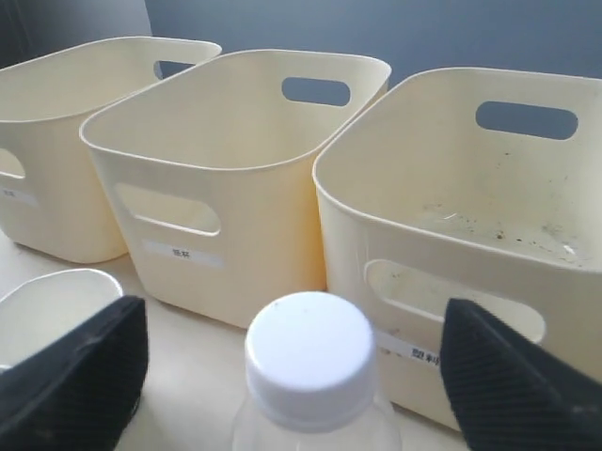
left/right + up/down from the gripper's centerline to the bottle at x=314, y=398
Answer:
Right by 0.5 cm, down by 2.1 cm
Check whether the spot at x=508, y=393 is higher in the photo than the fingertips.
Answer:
No
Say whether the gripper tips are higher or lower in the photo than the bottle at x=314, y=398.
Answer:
Higher
